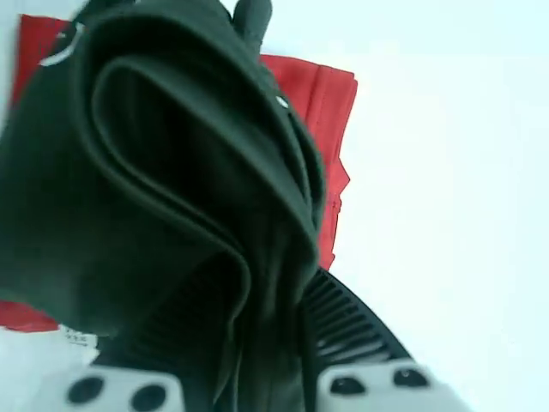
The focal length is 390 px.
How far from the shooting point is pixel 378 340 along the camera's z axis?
0.295ft

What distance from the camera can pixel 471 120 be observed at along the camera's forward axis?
253mm

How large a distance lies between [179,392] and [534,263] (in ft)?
0.94

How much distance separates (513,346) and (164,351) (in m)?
0.28

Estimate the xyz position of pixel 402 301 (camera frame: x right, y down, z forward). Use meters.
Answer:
(0.084, 0.064, 0.248)

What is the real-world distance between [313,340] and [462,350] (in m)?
0.22

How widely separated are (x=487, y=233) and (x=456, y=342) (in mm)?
75

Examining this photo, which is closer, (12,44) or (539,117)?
(12,44)

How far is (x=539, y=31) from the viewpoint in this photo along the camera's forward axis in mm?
264

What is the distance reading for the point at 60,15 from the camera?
0.19 metres

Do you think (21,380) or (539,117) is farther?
(539,117)

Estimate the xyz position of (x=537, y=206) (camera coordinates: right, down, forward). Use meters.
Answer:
(0.187, 0.004, 0.273)

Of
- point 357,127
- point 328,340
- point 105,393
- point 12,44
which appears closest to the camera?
point 105,393

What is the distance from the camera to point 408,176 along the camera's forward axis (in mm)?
244

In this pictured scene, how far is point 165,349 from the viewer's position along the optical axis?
3.44 inches

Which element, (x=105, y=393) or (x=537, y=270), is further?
(x=537, y=270)

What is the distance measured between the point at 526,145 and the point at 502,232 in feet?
0.20

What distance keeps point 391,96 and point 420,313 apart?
0.14 metres

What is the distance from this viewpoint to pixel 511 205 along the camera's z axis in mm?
266

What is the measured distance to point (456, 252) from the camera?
257 millimetres

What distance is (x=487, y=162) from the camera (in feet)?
0.85

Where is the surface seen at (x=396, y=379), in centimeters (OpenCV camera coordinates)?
(2.5, 3.5, 7.6)

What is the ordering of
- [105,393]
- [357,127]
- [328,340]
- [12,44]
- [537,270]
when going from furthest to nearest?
[537,270]
[357,127]
[12,44]
[328,340]
[105,393]
